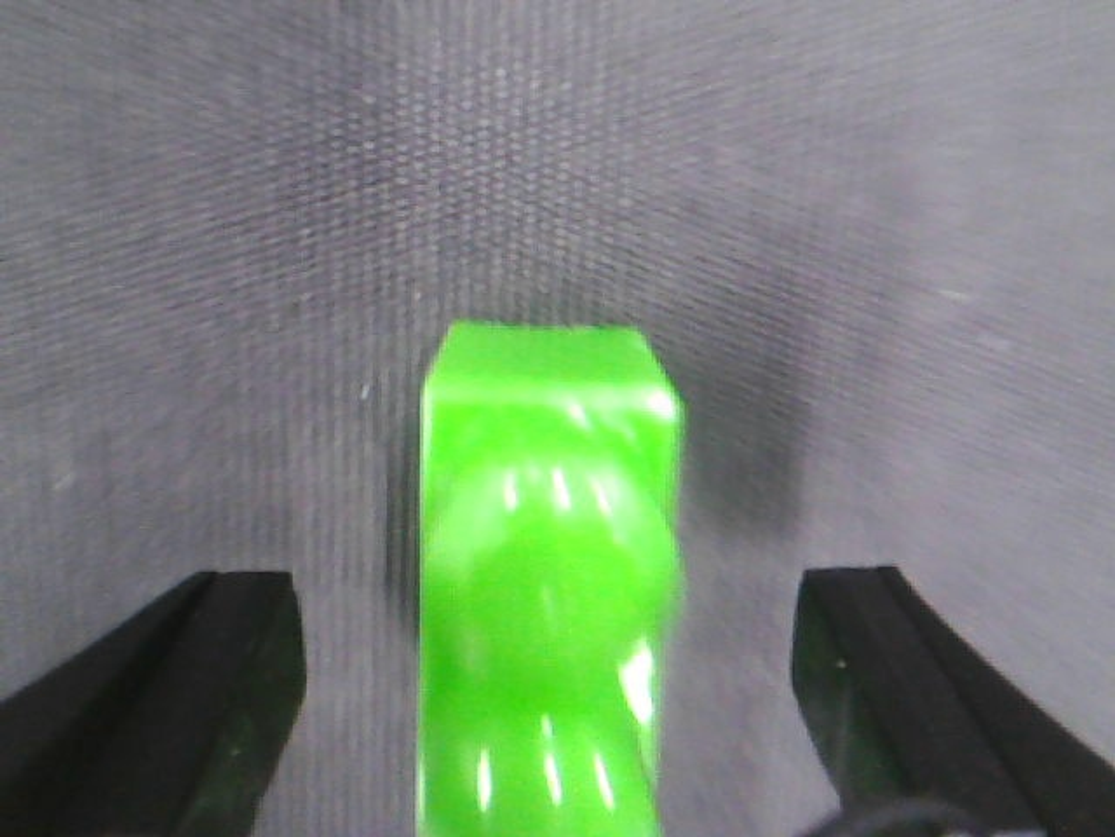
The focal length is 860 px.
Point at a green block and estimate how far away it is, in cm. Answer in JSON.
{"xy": [551, 426], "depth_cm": 10.3}
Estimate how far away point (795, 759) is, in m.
0.148
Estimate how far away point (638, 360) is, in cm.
11.4
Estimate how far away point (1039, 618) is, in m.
0.140
